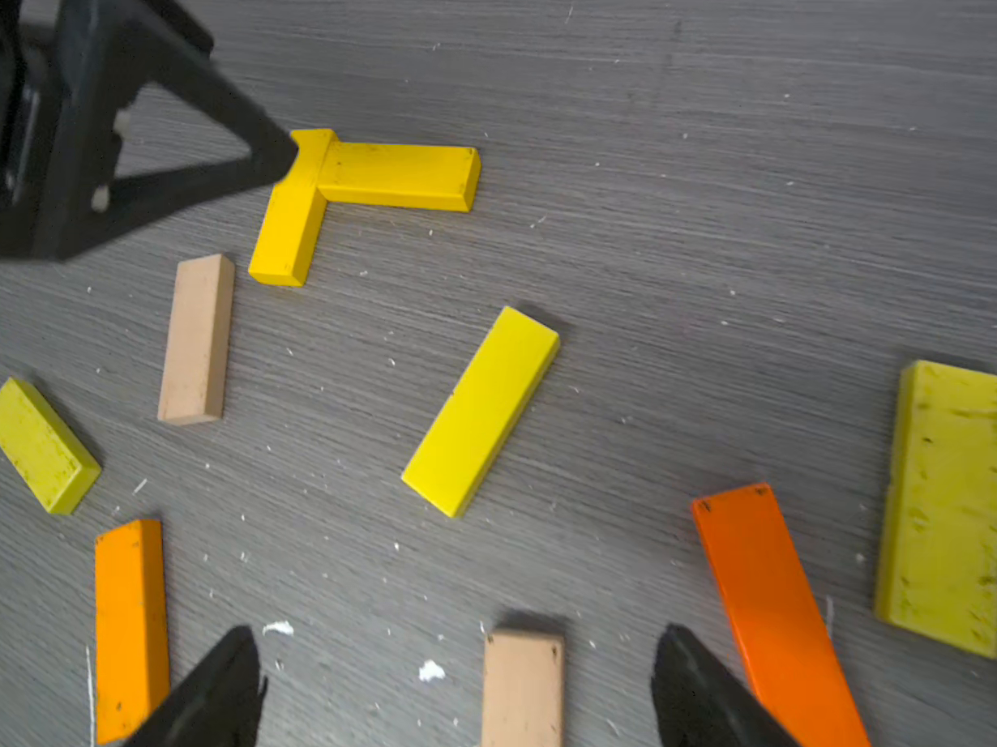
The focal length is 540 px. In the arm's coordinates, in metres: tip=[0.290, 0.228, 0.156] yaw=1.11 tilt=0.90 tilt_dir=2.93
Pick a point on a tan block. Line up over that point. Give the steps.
Tan block: at (521, 719)
Going straight down, the gripper lands at: (575, 614)
Gap right in the image ≈ -0.020 m
Gap up in the image ≈ -0.033 m
Image right, in the arm's axes = (cos(yaw), sin(yaw)) = (cos(1.11), sin(1.11)) = (0.445, 0.896)
Image up, in the arm's axes = (-sin(yaw), cos(yaw)) = (-0.896, 0.445)
Move = gap right × image right + gap up × image up = -0.020 × (0.445, 0.896) + (-0.033) × (-0.896, 0.445) = (0.021, -0.033) m
Target = tip + move = (0.290, 0.228) + (0.021, -0.033) = (0.311, 0.195) m
Distance to move = √(0.021² + (-0.033)²) = 0.039 m
Lined up before the move (within 0.02 m)? 0.039 ≥ 0.02, so no
